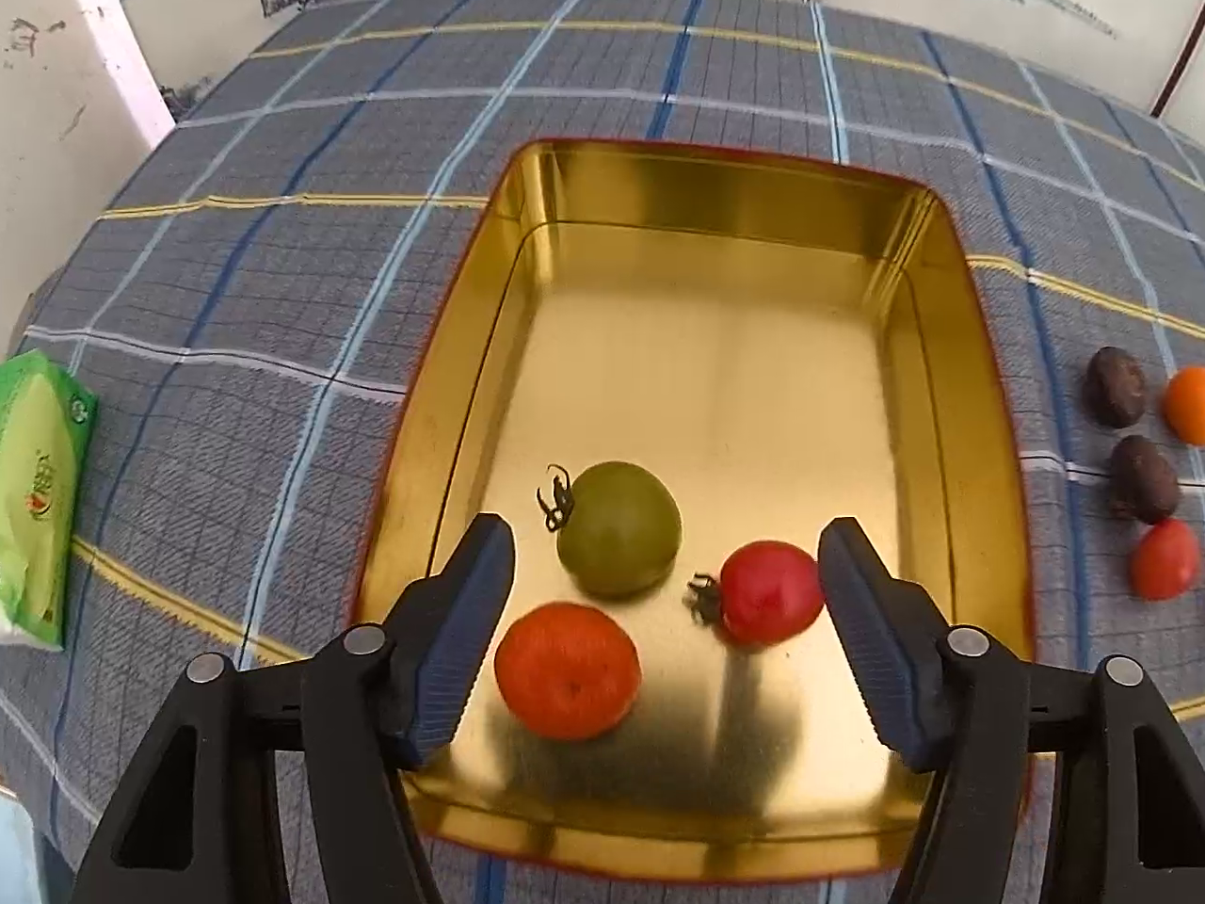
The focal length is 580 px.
Prompt: If you cut the photo vertically between the orange @ (564, 664) and the tomato @ (767, 596), would the tomato @ (767, 596) be on the left-hand piece?
Response: No.

Prompt: In a horizontally mirrored copy of this shot, the orange @ (564, 664) sits on which side of the tomato @ (767, 596), right or left?
Response: Right.

